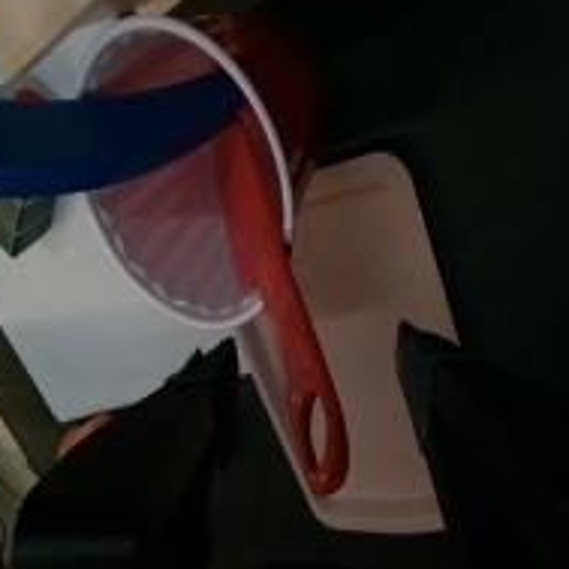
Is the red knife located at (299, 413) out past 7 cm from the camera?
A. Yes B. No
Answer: A. Yes
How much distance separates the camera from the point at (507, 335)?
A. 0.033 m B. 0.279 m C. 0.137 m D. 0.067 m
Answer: B. 0.279 m
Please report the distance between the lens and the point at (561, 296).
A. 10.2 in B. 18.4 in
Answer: A. 10.2 in
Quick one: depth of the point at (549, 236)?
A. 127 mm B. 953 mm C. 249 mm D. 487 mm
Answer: C. 249 mm
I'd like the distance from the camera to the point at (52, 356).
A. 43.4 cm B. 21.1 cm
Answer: A. 43.4 cm
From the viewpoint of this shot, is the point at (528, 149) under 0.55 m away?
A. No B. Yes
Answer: B. Yes
